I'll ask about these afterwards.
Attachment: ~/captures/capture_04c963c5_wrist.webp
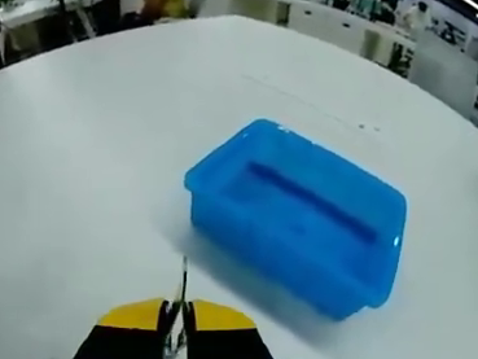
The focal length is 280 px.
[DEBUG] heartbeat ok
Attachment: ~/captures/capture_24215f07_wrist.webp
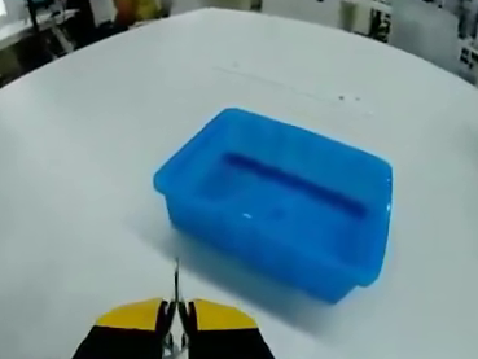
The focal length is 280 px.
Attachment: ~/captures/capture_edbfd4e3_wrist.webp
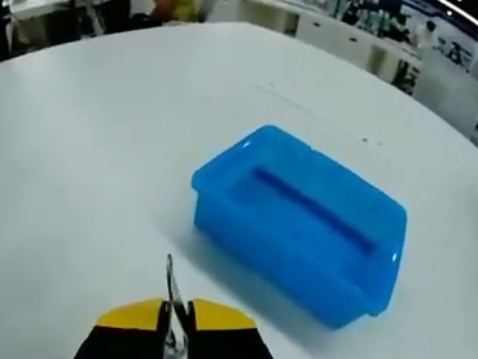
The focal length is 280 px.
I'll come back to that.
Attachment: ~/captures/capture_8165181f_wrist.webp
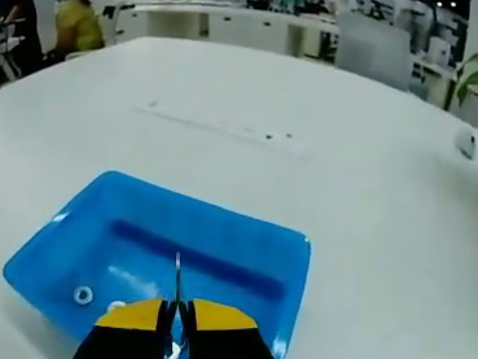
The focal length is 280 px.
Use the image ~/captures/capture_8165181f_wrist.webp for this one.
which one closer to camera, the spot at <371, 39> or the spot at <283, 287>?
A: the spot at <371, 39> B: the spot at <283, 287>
B
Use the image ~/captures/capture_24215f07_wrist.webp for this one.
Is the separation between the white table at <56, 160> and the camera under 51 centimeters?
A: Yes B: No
A
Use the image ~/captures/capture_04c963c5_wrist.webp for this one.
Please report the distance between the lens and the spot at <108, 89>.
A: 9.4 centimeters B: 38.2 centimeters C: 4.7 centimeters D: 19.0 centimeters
B
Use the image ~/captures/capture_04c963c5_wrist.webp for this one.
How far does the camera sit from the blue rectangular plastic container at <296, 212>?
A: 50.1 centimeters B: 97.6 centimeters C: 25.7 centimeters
C
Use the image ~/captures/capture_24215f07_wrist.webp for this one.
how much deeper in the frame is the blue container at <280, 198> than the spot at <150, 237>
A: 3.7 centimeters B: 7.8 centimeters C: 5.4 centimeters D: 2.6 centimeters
A
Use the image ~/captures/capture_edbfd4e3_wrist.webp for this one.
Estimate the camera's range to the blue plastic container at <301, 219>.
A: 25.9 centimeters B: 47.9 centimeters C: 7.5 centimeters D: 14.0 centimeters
A
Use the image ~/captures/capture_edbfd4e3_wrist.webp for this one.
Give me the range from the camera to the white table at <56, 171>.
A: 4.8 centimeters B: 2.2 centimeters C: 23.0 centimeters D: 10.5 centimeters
C
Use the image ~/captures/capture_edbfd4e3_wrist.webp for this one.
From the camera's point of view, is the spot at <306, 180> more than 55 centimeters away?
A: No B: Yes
A
